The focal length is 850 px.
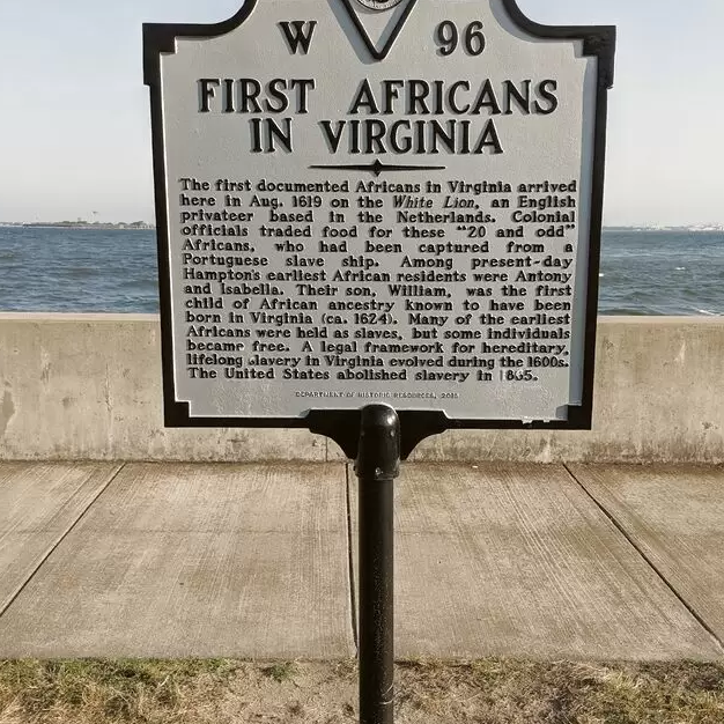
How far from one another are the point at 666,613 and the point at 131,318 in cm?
372

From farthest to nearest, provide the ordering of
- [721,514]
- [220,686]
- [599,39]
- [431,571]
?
[721,514]
[431,571]
[220,686]
[599,39]

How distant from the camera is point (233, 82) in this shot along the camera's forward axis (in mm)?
2337

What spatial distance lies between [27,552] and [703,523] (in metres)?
3.61

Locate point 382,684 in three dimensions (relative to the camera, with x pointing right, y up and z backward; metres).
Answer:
(0.06, -0.88, -2.33)

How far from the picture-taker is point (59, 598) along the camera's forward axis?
149 inches

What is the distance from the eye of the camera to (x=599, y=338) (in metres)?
5.61

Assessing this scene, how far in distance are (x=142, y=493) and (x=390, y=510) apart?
3.19 m

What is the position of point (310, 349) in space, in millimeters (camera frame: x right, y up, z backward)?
(-148, 35, -2458)

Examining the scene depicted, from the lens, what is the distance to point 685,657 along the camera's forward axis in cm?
332

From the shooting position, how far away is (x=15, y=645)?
11.0 ft

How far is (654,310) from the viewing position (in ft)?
93.0

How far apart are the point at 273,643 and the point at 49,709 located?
880 millimetres

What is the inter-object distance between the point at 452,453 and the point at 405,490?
0.64 metres

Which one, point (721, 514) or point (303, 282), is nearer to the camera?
point (303, 282)

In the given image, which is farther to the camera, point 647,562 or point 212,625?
point 647,562

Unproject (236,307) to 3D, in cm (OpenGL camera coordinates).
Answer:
(-36, 16, -248)

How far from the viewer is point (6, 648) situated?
3.35m

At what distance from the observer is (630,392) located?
5673 mm

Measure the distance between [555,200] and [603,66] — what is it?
370mm

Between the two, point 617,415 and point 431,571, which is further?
point 617,415

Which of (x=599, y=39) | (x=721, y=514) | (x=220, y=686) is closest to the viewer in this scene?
(x=599, y=39)

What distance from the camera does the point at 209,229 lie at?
244cm
